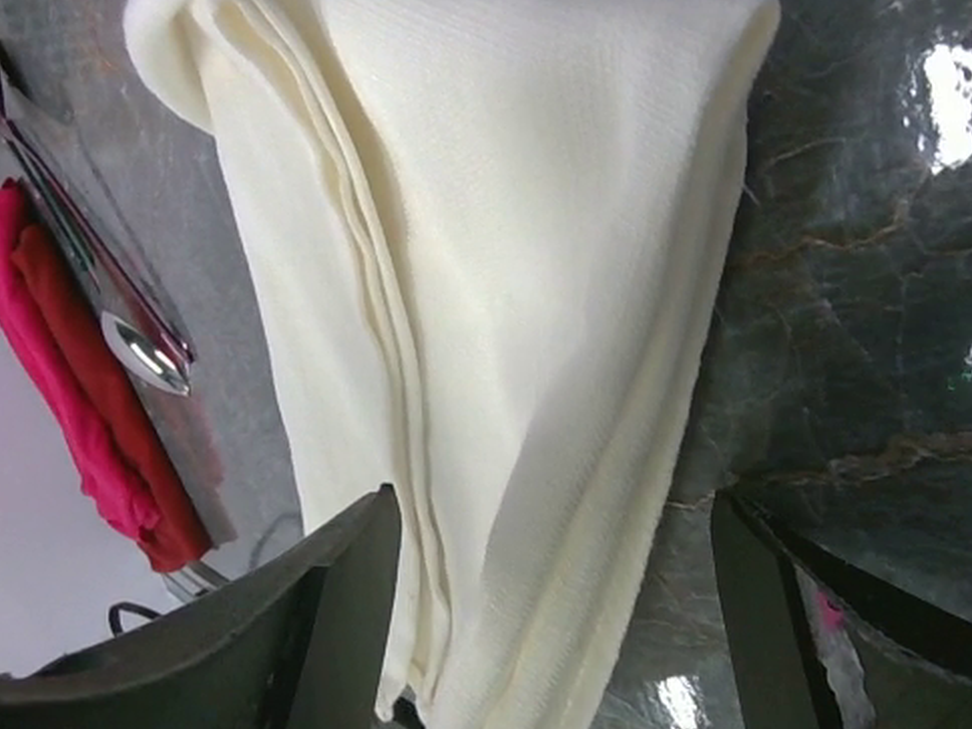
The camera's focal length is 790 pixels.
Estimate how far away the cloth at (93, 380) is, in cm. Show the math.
True span ≈ 24.5 cm
Edge pixels: (20, 234), (185, 565)
Apparent span = √((185 − 20)² + (565 − 234)²) = 370 px
Distance from the camera = focal length × true span ÷ apparent span = 790 × 24.5 ÷ 370 = 52.3 cm
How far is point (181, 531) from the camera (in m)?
0.544
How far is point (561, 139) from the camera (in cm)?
12.1
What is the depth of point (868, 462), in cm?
12.5
